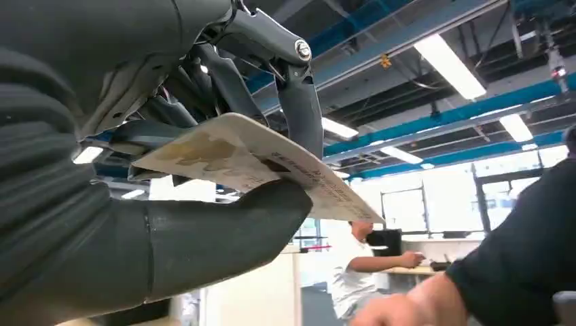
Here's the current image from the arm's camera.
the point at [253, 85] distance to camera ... 3.5 meters
